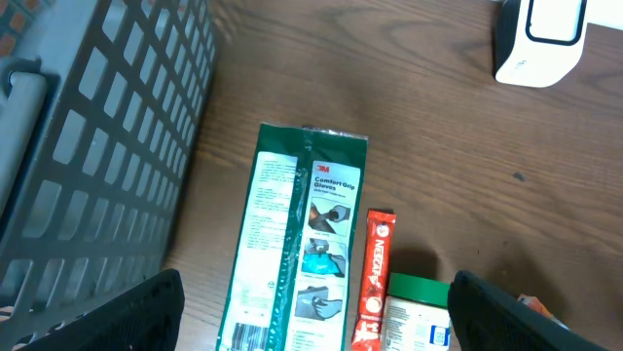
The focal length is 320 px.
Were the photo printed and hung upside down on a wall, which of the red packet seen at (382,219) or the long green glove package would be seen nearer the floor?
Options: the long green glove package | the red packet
the red packet
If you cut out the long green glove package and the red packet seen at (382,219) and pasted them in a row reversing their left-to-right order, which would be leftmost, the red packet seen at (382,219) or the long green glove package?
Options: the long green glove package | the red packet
the red packet
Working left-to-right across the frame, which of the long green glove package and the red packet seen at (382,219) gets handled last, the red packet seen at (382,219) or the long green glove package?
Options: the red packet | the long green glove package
the red packet
